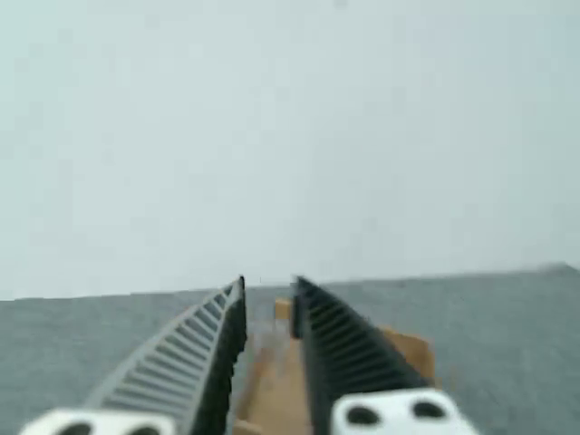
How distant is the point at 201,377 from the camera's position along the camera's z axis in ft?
0.265

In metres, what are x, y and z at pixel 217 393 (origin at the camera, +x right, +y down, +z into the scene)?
(-0.014, 0.038, 0.088)

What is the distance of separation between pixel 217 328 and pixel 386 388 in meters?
0.040

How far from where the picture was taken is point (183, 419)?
71mm

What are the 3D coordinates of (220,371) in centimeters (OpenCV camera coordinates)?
(-1.4, 3.5, 9.2)

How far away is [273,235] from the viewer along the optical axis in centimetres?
57.9

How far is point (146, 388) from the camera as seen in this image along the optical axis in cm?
7.8

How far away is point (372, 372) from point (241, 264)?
50.4 centimetres

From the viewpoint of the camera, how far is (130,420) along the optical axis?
6.8cm

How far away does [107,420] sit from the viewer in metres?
0.069

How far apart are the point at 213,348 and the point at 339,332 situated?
0.032m

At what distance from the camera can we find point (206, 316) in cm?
10.1

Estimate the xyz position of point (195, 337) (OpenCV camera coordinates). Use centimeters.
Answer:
(-2.0, 2.7, 9.2)

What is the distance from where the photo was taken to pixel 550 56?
1.713ft

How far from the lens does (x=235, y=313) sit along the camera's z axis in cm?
11.1

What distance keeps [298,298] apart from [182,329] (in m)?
0.040
